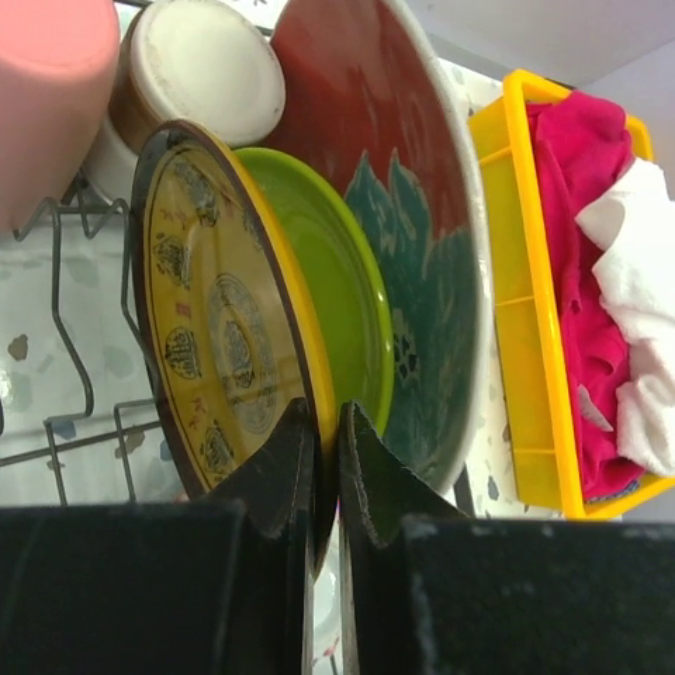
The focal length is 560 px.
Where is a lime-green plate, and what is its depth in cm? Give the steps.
Position in the image: (324, 267)
Endpoints: (285, 153), (388, 414)
Size in the image = √((388 - 285)² + (414 - 153)²) = 281 px
Physical size ≈ 10.1 cm
Depth = focal length × physical size / size in the image = 560 × 10.1 / 281 = 20.1 cm
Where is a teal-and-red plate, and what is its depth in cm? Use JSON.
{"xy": [414, 211], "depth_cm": 17.7}
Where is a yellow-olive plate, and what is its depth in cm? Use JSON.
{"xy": [215, 310], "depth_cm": 20.6}
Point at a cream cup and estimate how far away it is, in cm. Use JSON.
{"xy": [201, 63], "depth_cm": 21.7}
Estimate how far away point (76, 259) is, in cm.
28.3
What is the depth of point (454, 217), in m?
0.149
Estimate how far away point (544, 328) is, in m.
0.430
